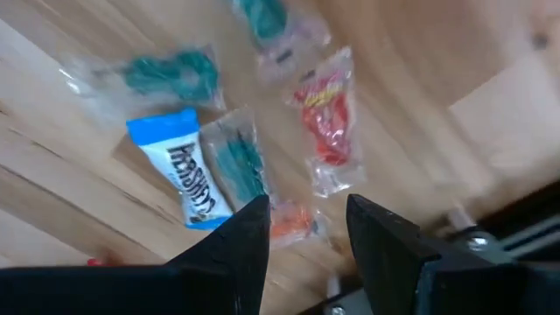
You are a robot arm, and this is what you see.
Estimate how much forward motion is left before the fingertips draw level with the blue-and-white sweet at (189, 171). About 4.5 cm.
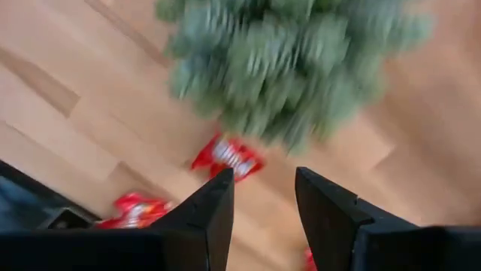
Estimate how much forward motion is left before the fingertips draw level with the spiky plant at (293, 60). About 1.3 cm.
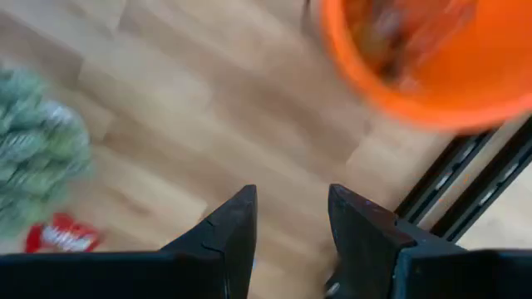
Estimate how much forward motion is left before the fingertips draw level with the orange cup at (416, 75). About 16.7 cm.
